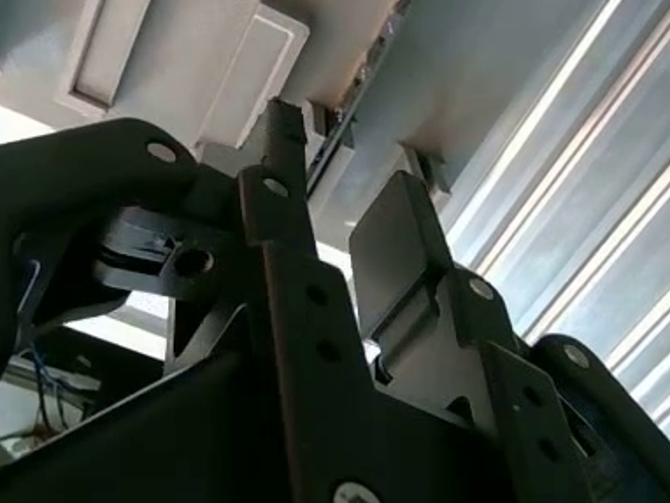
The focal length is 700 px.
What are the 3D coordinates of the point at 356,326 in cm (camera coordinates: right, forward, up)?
(0.3, 9.2, -1.0)

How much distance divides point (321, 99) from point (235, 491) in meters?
0.176

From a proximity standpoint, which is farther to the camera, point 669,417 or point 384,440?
point 669,417

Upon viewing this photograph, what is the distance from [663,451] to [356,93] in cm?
14.2

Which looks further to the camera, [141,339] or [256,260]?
[141,339]

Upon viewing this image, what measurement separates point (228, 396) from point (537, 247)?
0.708ft

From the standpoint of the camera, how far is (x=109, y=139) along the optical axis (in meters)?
0.108

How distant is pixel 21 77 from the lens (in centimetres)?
22.3

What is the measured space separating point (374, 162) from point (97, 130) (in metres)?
0.146

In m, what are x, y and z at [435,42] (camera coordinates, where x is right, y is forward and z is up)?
(0.032, 0.223, 0.067)

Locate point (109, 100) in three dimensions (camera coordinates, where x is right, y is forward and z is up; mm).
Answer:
(-73, 219, 49)

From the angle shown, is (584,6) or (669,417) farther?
(669,417)

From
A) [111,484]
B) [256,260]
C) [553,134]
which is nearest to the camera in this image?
[111,484]

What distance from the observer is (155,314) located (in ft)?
0.949

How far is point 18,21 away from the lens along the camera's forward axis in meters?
0.212

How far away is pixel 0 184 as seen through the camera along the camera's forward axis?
0.287 ft

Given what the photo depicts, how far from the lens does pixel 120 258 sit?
107 millimetres

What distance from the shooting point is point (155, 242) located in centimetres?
10.7

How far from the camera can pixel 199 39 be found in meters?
0.217

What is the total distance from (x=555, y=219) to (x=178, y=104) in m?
0.146

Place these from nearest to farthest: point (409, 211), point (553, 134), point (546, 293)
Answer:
point (409, 211) < point (553, 134) < point (546, 293)

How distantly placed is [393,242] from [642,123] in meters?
0.143

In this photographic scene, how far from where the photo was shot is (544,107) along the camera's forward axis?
24.3 cm
